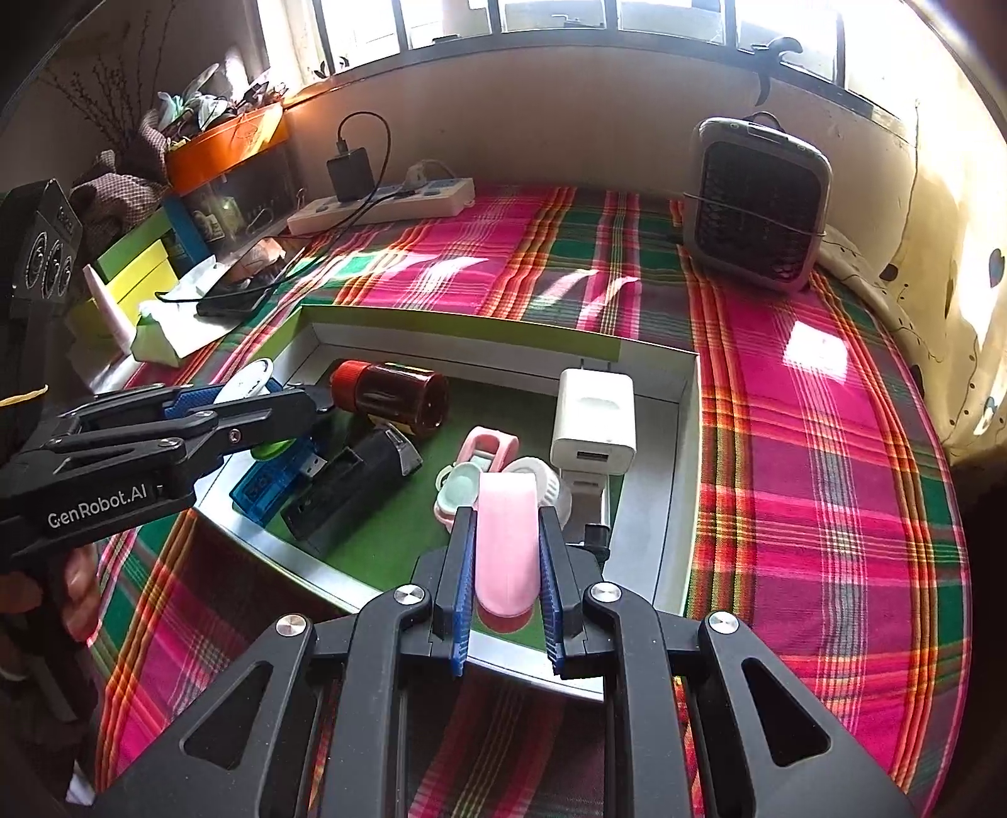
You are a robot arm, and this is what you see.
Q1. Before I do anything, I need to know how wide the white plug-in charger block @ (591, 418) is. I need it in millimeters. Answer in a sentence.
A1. The white plug-in charger block @ (591, 418) has a width of 31 mm.

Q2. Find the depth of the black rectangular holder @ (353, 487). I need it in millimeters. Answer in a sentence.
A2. Measured from the camera, the black rectangular holder @ (353, 487) is 153 mm away.

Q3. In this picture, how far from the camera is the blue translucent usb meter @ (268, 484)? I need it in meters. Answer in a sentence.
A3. The range from the camera to the blue translucent usb meter @ (268, 484) is 0.167 m.

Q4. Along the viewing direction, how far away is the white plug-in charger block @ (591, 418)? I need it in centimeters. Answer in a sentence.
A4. The z-distance from the camera to the white plug-in charger block @ (591, 418) is 14.8 cm.

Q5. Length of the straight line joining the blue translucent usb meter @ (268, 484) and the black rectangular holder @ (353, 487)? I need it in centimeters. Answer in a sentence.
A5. Taking depth into account, the blue translucent usb meter @ (268, 484) and the black rectangular holder @ (353, 487) are 5.6 cm apart.

